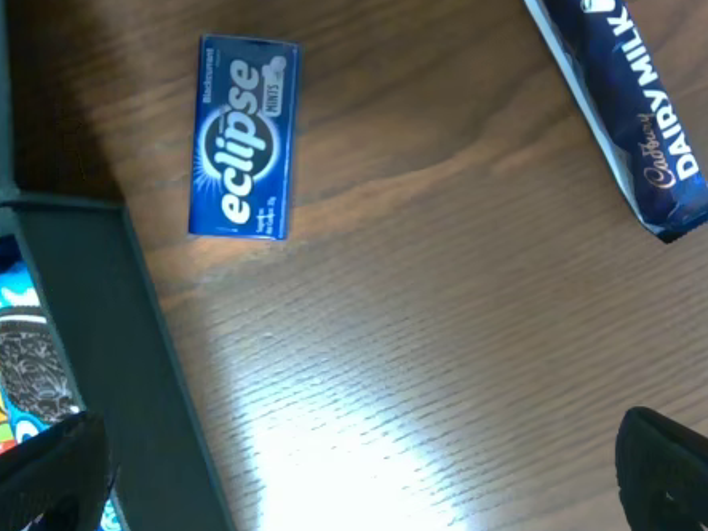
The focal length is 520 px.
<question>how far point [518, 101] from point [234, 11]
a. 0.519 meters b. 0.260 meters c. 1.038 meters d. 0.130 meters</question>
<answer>d</answer>
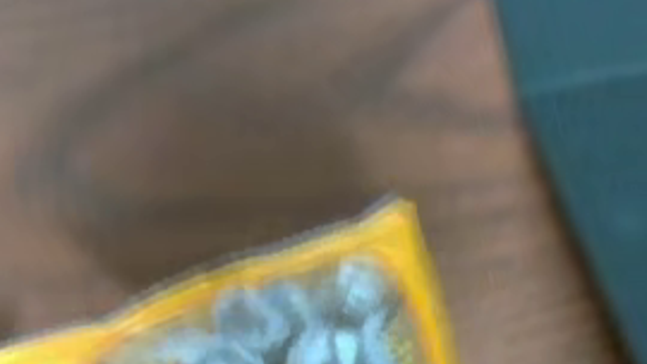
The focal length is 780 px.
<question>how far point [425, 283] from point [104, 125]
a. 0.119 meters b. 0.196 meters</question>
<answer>a</answer>
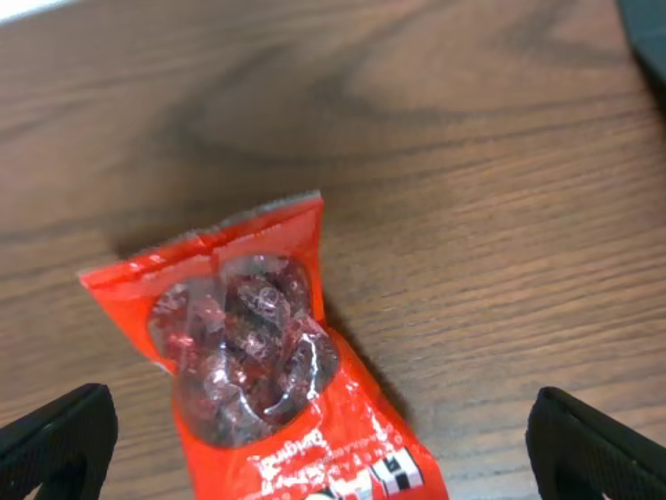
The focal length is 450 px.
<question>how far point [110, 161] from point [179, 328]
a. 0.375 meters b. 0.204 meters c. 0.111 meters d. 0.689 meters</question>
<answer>c</answer>
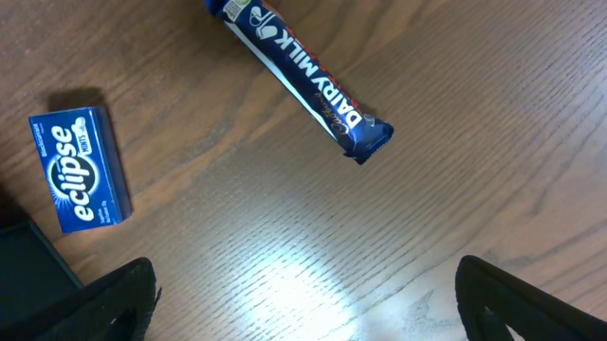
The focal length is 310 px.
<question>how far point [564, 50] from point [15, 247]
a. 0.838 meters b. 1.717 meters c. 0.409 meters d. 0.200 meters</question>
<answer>c</answer>
